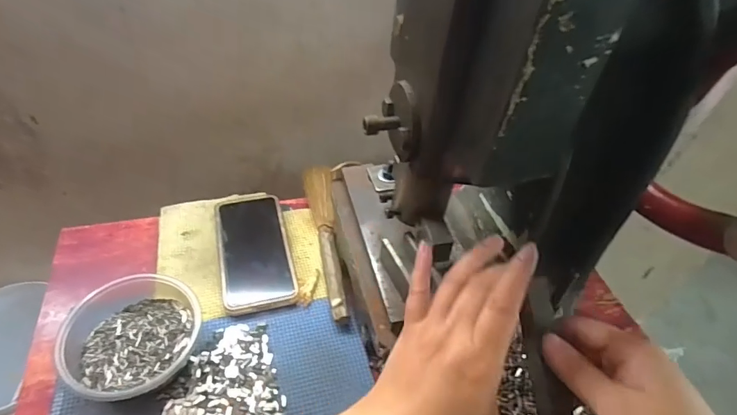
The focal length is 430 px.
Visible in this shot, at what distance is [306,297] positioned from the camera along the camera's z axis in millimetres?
446

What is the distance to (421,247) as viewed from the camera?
12.53 inches

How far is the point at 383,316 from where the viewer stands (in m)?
0.365

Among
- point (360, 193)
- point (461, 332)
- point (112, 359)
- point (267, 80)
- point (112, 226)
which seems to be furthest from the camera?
point (267, 80)

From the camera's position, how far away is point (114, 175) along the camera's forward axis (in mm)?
720

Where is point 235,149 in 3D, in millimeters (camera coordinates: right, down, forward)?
(-215, -94, 690)

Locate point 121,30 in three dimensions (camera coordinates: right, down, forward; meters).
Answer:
(-0.312, -0.223, 0.537)

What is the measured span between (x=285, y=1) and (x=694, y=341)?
1.502 m

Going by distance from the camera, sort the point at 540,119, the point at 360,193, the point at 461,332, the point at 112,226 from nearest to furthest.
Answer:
the point at 540,119 < the point at 461,332 < the point at 360,193 < the point at 112,226

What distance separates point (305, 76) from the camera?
585mm

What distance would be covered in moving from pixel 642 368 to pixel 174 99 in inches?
23.93

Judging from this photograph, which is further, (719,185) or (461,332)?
(719,185)

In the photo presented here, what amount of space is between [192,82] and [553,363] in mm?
544

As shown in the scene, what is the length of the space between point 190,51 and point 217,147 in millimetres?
169

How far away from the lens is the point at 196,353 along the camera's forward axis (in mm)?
389

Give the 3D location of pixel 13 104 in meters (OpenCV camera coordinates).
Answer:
(-0.509, -0.147, 0.598)

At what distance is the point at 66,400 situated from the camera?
1.166 feet

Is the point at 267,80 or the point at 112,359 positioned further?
the point at 267,80

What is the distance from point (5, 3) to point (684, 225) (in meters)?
0.779

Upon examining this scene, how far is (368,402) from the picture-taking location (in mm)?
277

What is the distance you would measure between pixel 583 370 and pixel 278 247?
1.041 ft

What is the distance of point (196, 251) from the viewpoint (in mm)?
480

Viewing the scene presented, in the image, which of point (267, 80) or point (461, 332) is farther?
point (267, 80)
